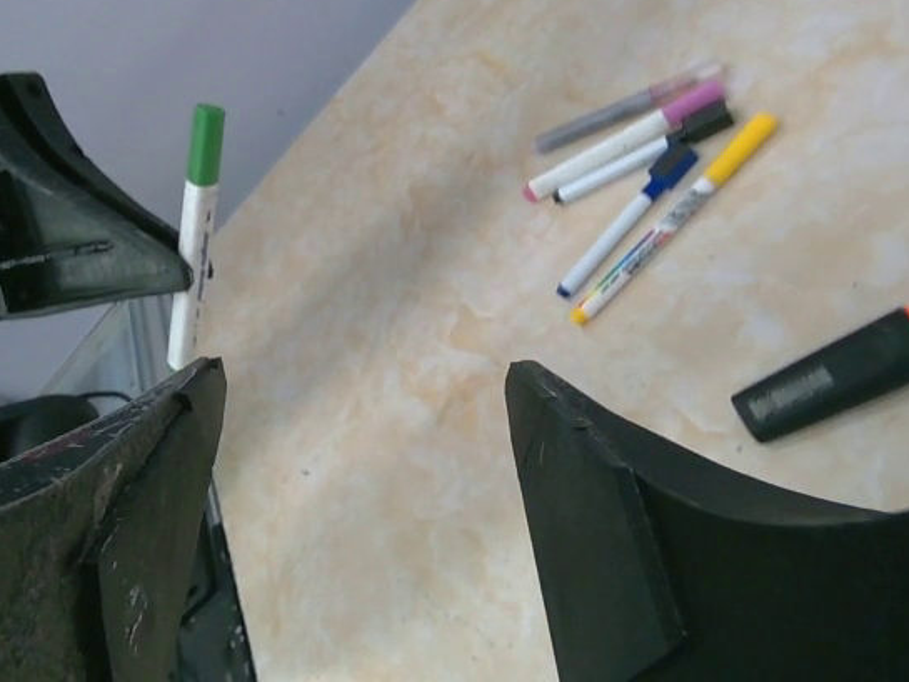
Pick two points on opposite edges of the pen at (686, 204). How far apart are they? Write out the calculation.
Actual size ≈ 14.2 cm
Edge pixels: (574, 322), (771, 116)
Size in the image = √((771 − 574)² + (322 − 116)²) = 285 px
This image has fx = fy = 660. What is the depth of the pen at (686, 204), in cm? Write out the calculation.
Distance from the camera = focal length × actual size / size in the image = 660 × 14.2 / 285 = 32.9 cm
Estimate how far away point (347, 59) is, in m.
0.685
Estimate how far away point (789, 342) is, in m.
0.287
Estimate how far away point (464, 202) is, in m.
0.457
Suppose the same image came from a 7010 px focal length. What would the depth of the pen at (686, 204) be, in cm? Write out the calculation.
Distance from the camera = focal length × actual size / size in the image = 7010 × 14.2 / 285 = 349.3 cm
